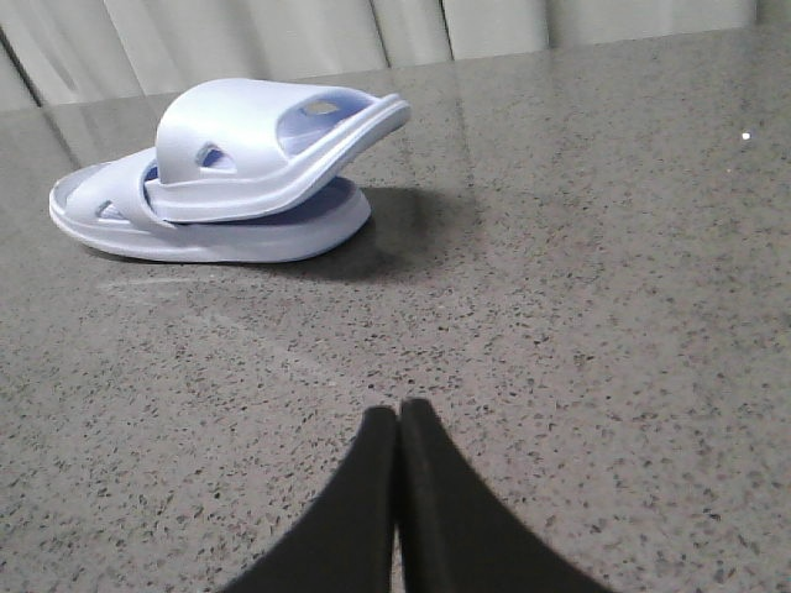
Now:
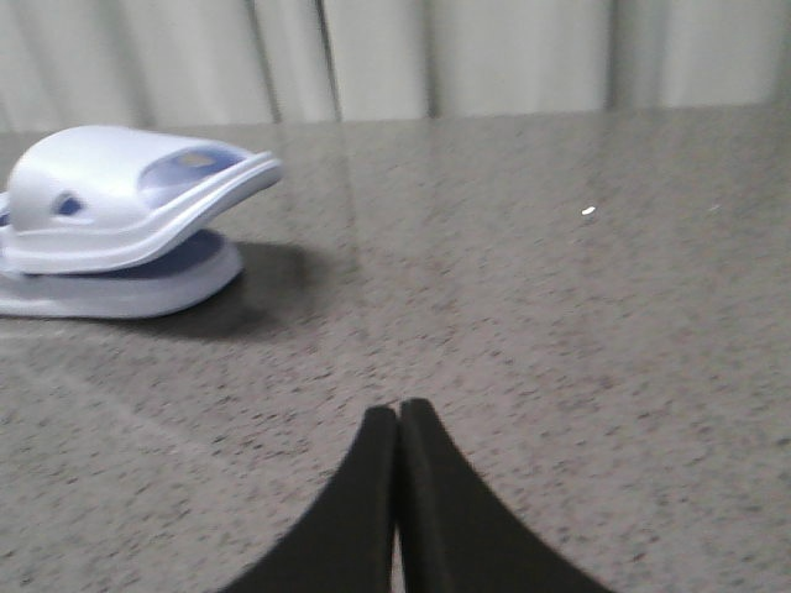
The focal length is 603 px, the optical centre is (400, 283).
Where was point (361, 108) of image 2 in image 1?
[475, 45]
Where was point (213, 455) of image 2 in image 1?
[369, 388]
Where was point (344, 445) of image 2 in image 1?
[497, 381]
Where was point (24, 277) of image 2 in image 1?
[175, 226]
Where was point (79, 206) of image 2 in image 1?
[222, 158]
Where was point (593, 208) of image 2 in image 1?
[751, 132]
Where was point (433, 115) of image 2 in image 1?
[553, 46]
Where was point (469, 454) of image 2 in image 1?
[633, 391]
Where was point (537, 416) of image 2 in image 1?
[707, 354]
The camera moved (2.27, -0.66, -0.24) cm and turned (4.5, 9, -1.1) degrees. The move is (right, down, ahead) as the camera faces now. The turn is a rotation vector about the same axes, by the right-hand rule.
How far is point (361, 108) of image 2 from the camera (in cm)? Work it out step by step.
Same point in image 1: (475, 45)
Lens distortion: small
Without the rotation = (475, 45) rotated by (-4.5, -9, 1.1) degrees = (383, 100)
Parallax in x = 383 - 361 = 22 px
Pixels from centre = 383 - 400 = -17 px
Depth = (focal length × move right - pixels from centre × move ahead) / parallax = (603 × 2.27 - (-17) × (-0.24)) / 22 = (1368.81 - 4.08) / 22 = 1364.73 / 22 = 62.0 cm
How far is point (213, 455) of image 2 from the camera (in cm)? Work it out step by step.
Same point in image 1: (369, 388)
Lens distortion: small
Without the rotation = (369, 388) rotated by (-4.5, -9, 1.1) degrees = (268, 439)
Parallax in x = 268 - 213 = 55 px
Pixels from centre = 268 - 400 = -132 px
Depth = (focal length × move right - pixels from centre × move ahead) / parallax = (603 × 2.27 - (-132) × (-0.24)) / 55 = (1368.81 - 31.68) / 55 = 1337.13 / 55 = 24.3 cm
